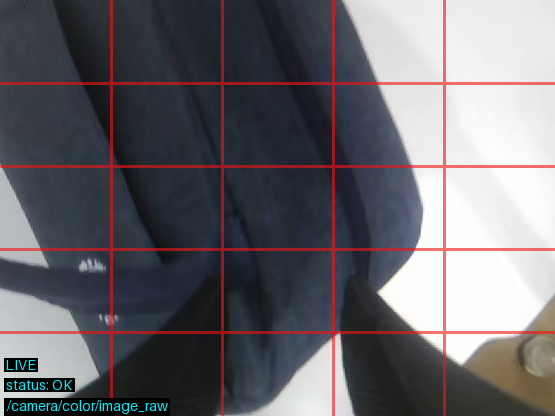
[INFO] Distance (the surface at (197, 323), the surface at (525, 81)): 55.4 cm
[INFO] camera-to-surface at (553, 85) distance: 53.7 cm
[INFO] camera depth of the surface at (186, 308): 9.4 cm
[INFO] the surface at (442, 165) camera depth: 43.4 cm
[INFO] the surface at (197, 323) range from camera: 8.9 cm
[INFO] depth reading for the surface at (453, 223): 42.5 cm
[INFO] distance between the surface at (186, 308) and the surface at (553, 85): 59.6 cm
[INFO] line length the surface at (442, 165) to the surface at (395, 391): 39.5 cm
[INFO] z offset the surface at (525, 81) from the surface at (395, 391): 44.3 cm
